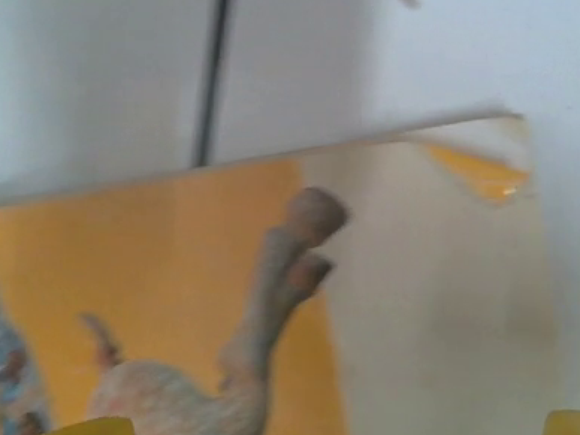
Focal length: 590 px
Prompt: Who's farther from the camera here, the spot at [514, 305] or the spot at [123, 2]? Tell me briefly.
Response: Farther: the spot at [123, 2]

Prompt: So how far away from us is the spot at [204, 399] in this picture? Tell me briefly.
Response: Roughly 13.7 centimetres.

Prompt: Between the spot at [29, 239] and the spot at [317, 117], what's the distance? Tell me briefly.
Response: ~7.9 centimetres

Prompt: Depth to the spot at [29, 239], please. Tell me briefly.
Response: Approximately 15.0 centimetres.

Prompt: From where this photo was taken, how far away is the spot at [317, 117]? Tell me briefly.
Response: Around 12.4 centimetres.

